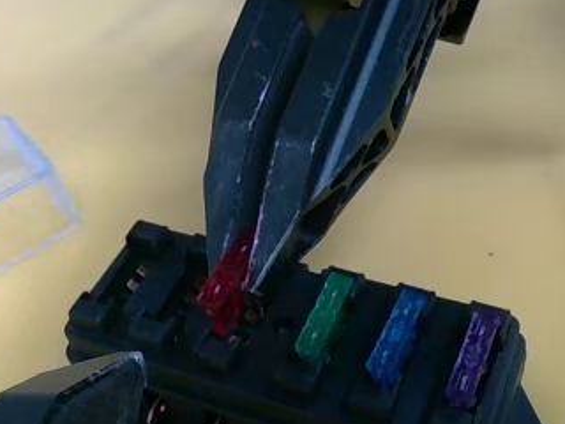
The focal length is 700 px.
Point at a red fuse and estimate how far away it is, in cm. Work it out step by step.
Position in the image: (221, 294)
Edge pixels: (215, 333), (228, 247)
Span in pixels = sqrt((228 - 215)^2 + (333 - 247)^2) = 87 px
True span ≈ 1.7 cm
Depth = focal length * true span / span in pixels = 700 * 1.7 / 87 = 13.7 cm
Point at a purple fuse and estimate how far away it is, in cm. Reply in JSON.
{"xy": [461, 393], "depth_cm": 12.2}
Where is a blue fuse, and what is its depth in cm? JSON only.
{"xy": [387, 361], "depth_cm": 12.5}
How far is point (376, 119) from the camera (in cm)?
11.9
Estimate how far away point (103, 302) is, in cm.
14.5
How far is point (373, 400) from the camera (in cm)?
12.4
